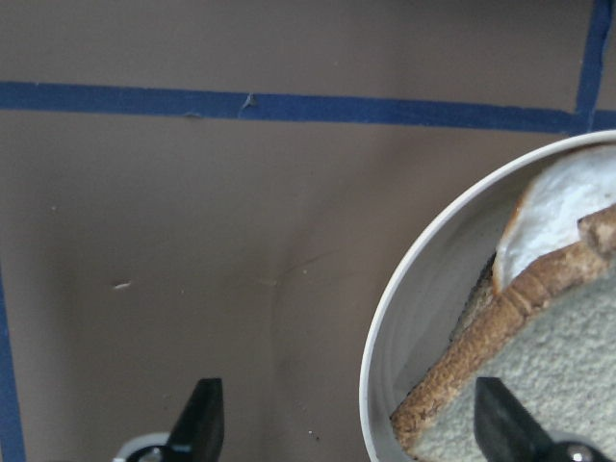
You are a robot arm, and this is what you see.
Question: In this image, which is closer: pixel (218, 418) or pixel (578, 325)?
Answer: pixel (218, 418)

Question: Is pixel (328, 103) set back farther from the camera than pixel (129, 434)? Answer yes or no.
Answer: no

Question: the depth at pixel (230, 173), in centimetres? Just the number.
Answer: 17.6

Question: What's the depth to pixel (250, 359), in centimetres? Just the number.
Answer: 19.8

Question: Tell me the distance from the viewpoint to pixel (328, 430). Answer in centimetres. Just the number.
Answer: 21.2

